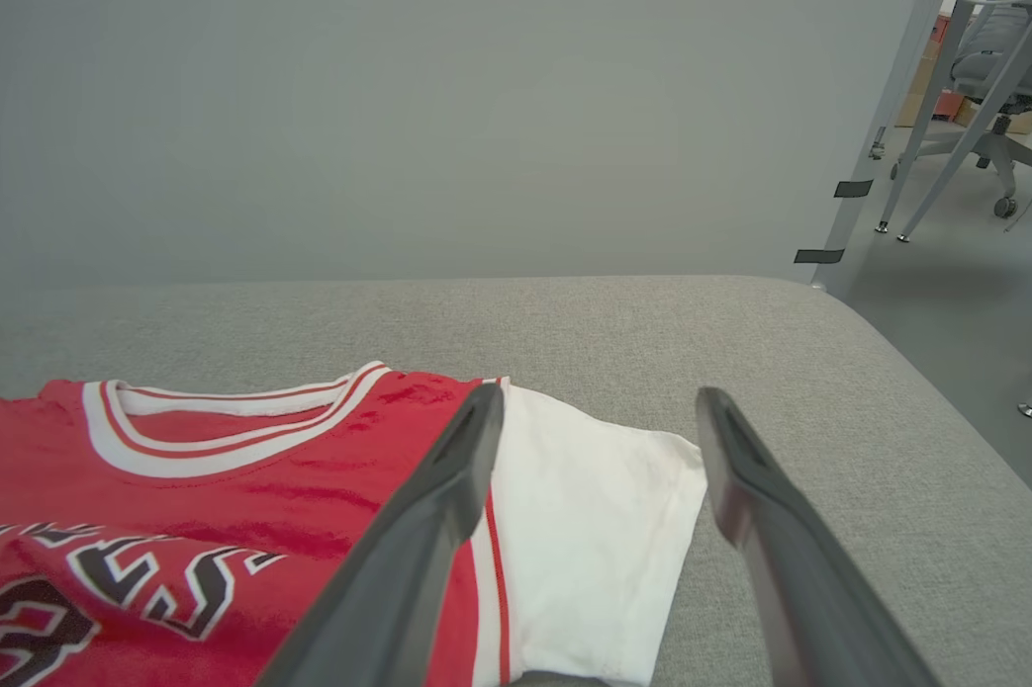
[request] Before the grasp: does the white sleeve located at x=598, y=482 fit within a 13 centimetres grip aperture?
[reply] Yes
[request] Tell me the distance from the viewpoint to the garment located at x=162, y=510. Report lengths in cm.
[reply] 21.4
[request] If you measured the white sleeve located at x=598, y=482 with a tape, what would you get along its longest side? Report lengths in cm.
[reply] 12.1
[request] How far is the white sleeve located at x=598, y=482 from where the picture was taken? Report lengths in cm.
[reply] 24.0
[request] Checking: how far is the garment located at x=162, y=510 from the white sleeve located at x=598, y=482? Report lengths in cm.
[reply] 20.2
